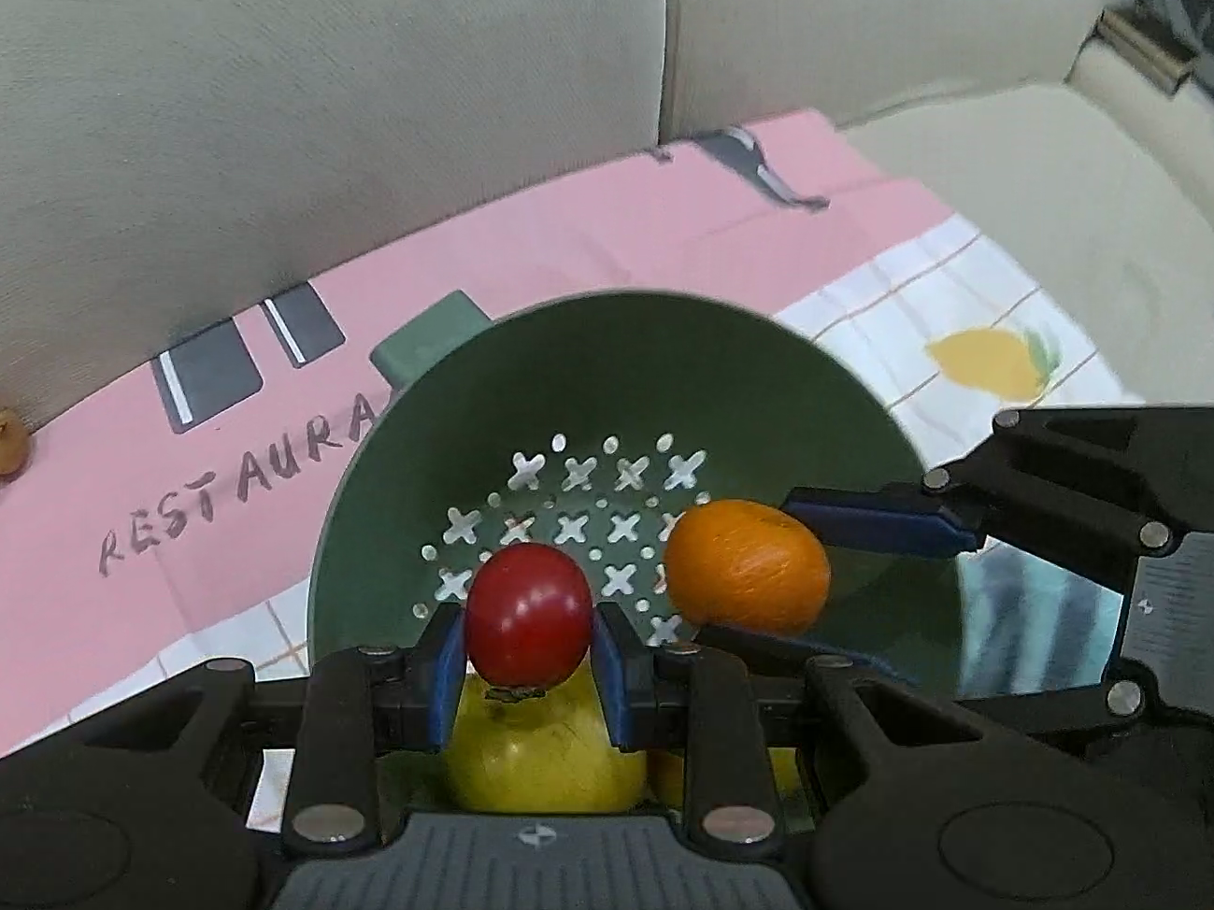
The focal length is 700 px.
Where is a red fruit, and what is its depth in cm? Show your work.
Location: (530, 614)
Edges: (525, 687), (531, 543)
Size in pixels = √((531 − 525)² + (687 − 543)²) = 144 px
True size ≈ 3.1 cm
Depth = focal length × true size / size in pixels = 700 × 3.1 / 144 = 15.1 cm
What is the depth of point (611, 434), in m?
0.26
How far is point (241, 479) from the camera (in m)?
0.25
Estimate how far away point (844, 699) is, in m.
0.08
